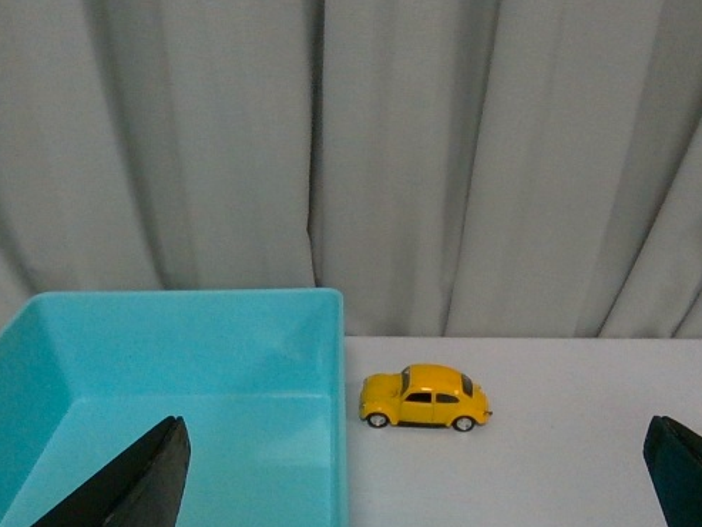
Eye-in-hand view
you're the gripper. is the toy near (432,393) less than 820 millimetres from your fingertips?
Yes
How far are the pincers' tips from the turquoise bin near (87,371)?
439 millimetres
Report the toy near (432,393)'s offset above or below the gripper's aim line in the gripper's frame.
214 millimetres down
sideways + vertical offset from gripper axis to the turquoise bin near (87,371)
233 millimetres left; 217 millimetres down
